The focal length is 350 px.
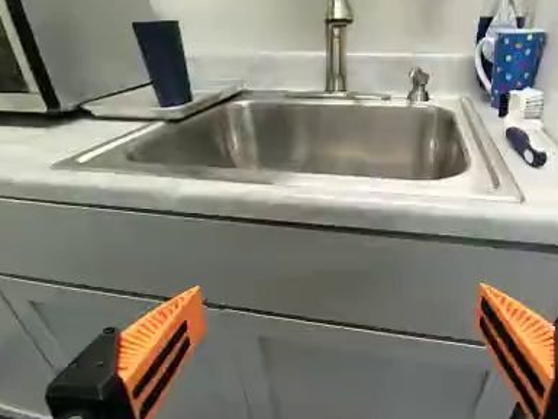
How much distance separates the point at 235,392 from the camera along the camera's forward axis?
633mm

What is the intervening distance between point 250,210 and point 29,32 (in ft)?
1.787

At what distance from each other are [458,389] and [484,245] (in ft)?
0.806

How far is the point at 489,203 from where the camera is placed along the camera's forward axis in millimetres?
346

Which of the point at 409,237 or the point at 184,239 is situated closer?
the point at 409,237

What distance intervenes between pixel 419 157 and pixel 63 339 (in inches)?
31.78

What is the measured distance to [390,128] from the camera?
30.58 inches

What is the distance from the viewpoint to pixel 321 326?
1.600ft

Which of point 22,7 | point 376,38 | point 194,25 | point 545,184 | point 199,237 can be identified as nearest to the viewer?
point 545,184

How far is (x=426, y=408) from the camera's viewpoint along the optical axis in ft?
1.638

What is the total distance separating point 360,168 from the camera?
32.64 inches

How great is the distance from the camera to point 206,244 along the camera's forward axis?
490mm

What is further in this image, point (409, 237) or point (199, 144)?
point (199, 144)

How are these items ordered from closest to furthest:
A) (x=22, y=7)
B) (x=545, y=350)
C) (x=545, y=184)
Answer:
1. (x=545, y=350)
2. (x=545, y=184)
3. (x=22, y=7)

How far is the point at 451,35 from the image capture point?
0.790 m

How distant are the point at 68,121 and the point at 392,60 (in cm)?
72.2

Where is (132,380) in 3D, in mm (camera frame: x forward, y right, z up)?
(130, -50, -60)

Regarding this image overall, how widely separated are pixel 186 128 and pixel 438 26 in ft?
2.050

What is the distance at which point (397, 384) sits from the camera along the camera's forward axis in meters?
0.494

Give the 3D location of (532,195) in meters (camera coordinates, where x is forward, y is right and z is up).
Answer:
(0.348, 0.281, 0.016)

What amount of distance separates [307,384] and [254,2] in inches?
35.02

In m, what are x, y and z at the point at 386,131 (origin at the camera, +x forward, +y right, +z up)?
(0.782, 0.248, 0.179)

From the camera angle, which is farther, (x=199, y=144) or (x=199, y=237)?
(x=199, y=144)
